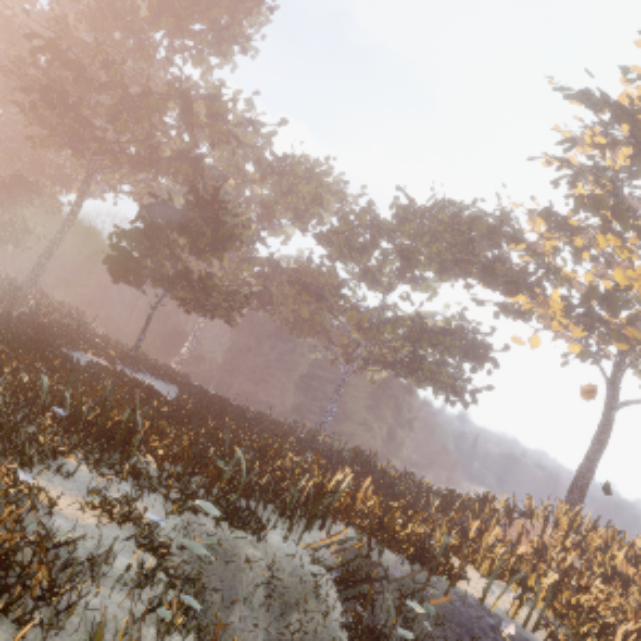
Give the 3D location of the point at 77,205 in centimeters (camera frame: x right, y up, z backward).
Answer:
(-1647, 787, -4440)

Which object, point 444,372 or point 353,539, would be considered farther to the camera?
point 444,372

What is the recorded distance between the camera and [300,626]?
10762 mm

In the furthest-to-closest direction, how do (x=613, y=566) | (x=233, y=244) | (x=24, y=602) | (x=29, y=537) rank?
(x=233, y=244), (x=613, y=566), (x=29, y=537), (x=24, y=602)

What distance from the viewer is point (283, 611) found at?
11148mm

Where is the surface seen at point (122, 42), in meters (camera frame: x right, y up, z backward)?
(-13.55, 19.16, -43.81)

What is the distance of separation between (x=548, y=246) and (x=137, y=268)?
949 inches

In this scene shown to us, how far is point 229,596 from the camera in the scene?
34.2 ft

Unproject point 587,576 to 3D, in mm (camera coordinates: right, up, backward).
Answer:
(7876, -7443, -24492)

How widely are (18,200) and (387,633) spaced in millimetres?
43368

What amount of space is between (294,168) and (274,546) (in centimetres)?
4561

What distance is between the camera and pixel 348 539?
1449cm

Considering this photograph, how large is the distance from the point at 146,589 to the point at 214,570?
11.5 feet

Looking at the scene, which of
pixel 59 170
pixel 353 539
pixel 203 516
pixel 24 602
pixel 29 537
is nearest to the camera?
pixel 24 602

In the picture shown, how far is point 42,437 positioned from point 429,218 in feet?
135

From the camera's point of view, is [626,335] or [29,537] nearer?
[29,537]

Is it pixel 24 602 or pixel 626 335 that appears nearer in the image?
pixel 24 602

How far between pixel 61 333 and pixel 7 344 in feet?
40.7

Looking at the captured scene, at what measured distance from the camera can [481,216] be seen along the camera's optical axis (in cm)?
4631

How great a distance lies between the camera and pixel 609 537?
94.6 ft

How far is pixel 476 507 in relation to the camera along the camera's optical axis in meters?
28.8

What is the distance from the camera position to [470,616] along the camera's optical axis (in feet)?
51.2

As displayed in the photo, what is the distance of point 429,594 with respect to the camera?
51.3 feet
